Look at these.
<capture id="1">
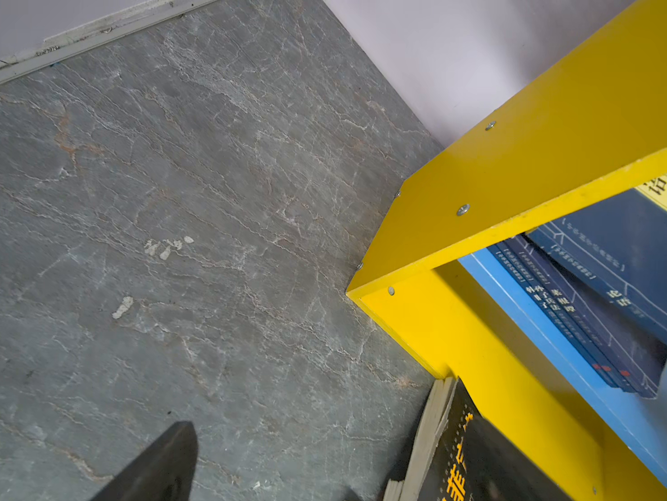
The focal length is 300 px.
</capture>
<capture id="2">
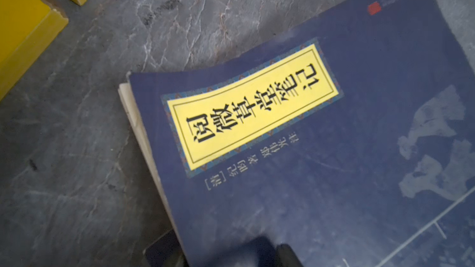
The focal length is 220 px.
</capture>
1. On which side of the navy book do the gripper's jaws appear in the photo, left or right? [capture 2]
left
